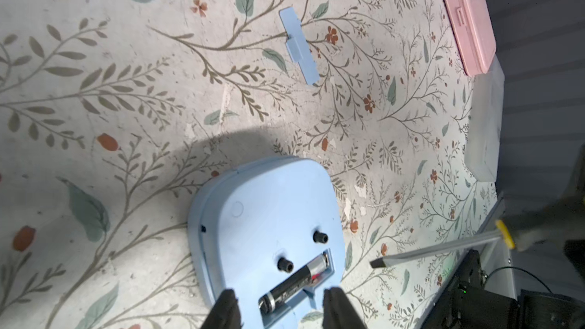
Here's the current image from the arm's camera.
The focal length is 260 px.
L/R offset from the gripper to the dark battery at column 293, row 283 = right 9 mm
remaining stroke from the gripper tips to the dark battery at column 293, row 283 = 39 mm
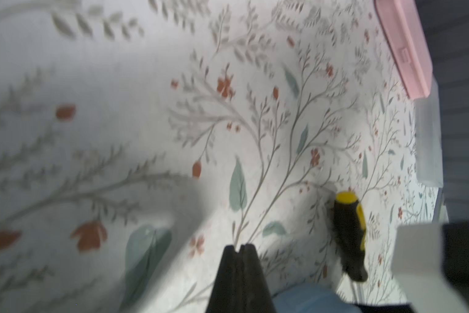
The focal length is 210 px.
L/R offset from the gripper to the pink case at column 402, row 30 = right 251 mm
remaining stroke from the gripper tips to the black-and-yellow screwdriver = 61 mm
